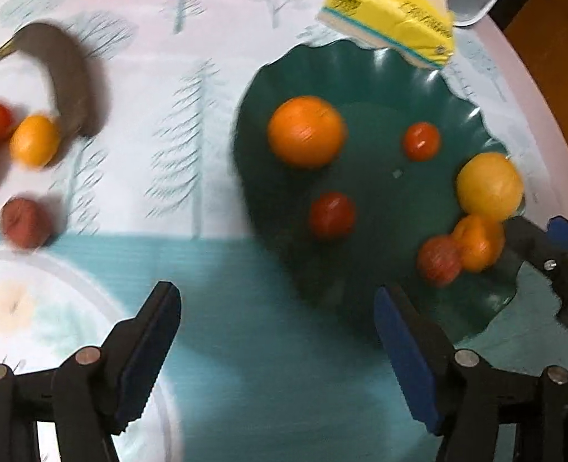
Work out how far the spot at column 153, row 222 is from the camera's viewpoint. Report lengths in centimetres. approx. 18.7 cm
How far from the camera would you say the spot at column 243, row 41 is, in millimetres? approx. 257 mm
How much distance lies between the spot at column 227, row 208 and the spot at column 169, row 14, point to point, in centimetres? approx. 19.8 cm
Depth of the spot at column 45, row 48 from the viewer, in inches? approx. 7.0 in
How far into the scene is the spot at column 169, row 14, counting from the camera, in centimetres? approx. 25.1 cm
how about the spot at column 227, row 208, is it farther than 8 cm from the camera yes
